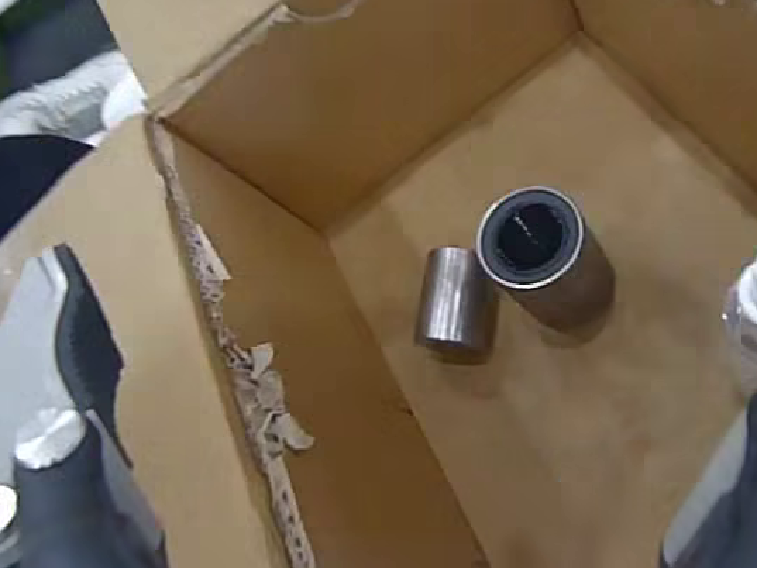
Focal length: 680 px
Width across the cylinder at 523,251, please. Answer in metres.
I'd put it at 0.047m.
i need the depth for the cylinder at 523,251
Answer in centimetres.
It's 32.7cm away.
